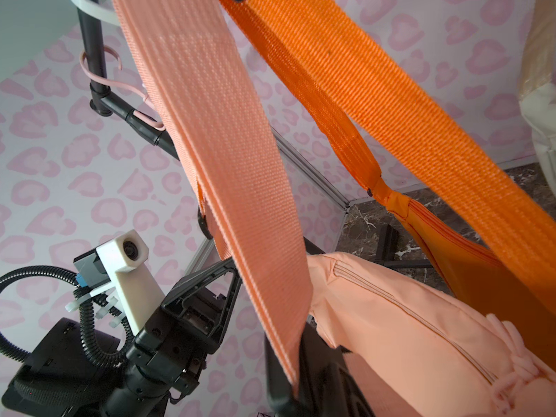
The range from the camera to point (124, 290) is 215 mm.
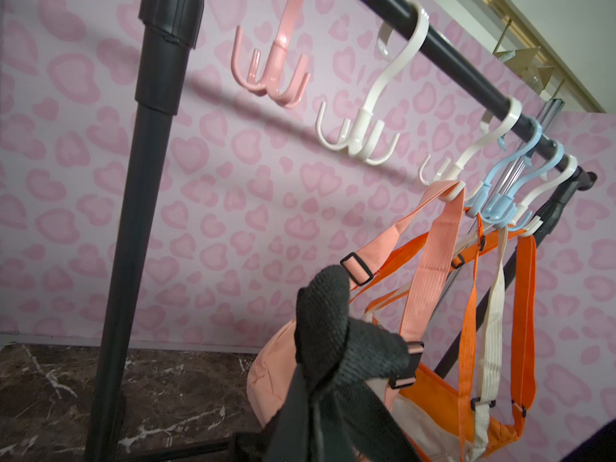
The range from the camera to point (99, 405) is 261 mm.
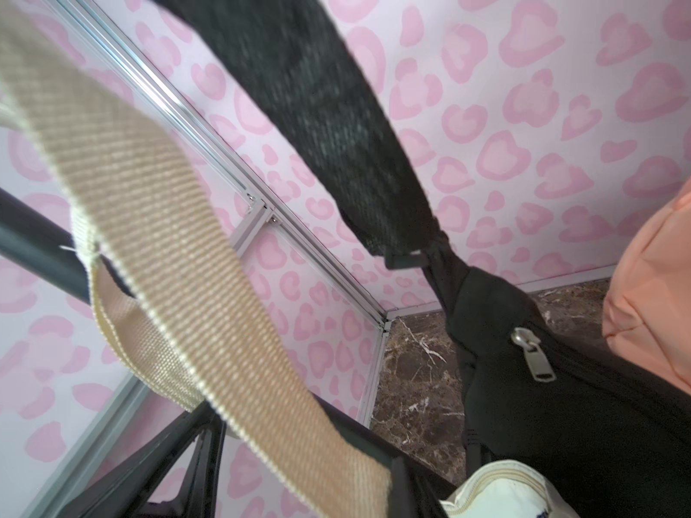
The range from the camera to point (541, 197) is 399 mm.
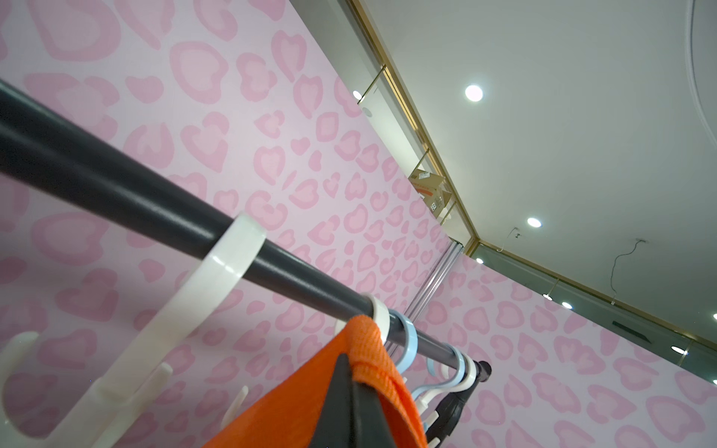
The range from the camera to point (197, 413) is 514 mm.
